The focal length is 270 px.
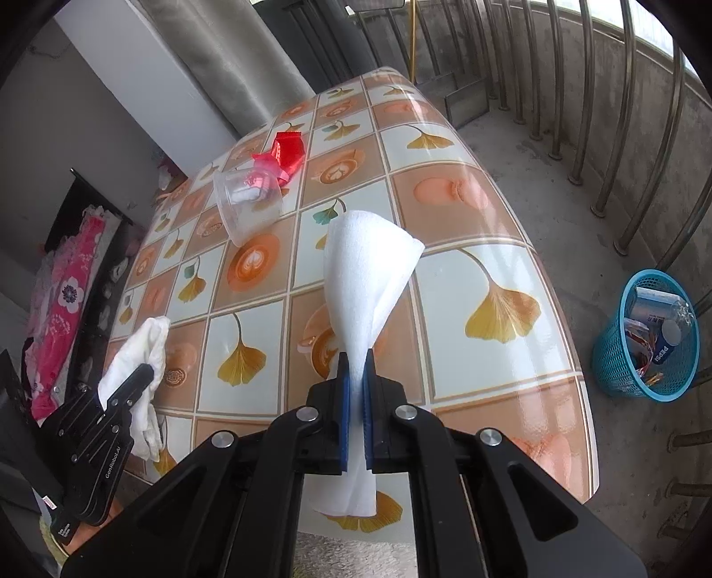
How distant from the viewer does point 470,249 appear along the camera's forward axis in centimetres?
17.6

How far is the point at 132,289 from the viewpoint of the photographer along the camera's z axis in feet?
1.228

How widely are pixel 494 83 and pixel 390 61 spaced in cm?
55.2

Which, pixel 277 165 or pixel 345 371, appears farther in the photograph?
pixel 277 165

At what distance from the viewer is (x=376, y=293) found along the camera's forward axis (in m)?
0.122

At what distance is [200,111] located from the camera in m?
0.691

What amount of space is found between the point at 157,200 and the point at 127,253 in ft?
4.270

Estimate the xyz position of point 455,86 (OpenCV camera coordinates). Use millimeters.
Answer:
(490, -994, 963)

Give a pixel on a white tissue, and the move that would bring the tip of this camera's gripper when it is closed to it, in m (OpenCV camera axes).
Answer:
[365, 276], offset (0.004, -0.044, -0.008)

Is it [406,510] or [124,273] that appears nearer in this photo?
[406,510]

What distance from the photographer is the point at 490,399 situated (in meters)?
0.128

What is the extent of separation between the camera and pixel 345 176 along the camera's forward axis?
0.899ft

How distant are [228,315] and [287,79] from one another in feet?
2.635

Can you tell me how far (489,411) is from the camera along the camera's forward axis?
0.410ft

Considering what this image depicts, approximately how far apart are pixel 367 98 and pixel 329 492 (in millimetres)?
505

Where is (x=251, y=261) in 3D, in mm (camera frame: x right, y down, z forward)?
(-104, -34, 268)

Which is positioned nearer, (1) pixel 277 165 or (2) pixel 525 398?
(2) pixel 525 398

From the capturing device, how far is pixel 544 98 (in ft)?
2.079
